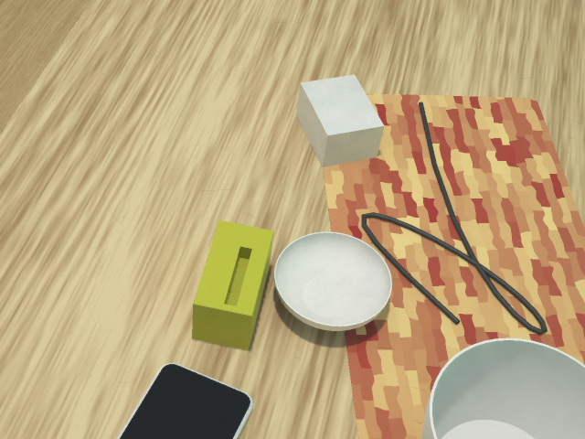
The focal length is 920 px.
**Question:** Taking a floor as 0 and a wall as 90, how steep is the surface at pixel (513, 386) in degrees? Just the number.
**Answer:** 76

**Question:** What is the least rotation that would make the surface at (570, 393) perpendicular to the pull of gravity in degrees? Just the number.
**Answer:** 82

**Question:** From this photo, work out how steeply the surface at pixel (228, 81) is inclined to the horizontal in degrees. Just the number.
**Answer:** 0

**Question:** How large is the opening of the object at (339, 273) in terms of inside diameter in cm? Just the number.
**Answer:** 9

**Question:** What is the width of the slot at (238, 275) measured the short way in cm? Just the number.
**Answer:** 1

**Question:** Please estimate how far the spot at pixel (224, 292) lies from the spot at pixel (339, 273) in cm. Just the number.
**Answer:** 12

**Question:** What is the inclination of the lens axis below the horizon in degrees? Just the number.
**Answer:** 48

